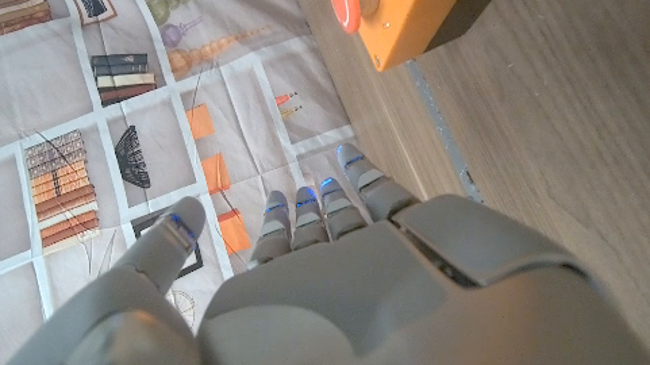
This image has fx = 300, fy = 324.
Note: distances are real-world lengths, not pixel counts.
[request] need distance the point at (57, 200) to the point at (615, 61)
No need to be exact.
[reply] Approximately 686mm.
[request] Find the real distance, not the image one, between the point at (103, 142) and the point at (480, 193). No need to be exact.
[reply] Approximately 582mm.
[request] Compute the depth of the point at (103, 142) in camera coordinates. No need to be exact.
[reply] Approximately 504mm.
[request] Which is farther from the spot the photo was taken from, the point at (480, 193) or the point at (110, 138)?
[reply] The point at (110, 138).
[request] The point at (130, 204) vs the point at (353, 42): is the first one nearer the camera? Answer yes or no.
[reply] No.
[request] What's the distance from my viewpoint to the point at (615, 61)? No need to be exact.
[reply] Approximately 142mm.
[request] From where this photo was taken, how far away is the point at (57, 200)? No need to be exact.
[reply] Approximately 483mm.
